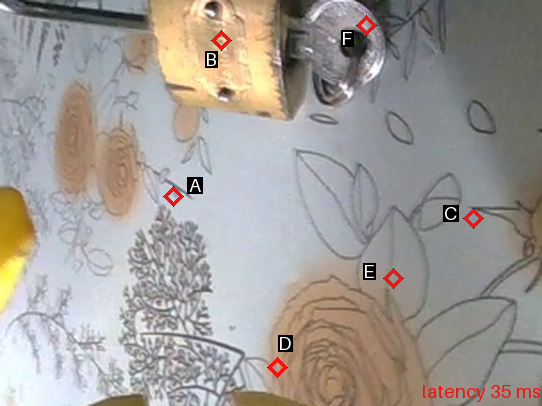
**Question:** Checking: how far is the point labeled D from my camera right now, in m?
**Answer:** 0.142 metres.

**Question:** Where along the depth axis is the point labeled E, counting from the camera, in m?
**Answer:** 0.118 metres.

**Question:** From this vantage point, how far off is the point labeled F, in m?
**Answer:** 0.116 metres.

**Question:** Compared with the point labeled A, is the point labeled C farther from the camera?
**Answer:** Nope.

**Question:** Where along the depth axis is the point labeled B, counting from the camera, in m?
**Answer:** 0.121 metres.

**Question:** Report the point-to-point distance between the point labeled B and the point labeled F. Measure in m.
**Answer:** 0.025 metres.

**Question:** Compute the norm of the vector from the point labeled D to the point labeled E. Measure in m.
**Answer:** 0.037 metres.

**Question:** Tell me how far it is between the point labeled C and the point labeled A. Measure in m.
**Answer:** 0.091 metres.

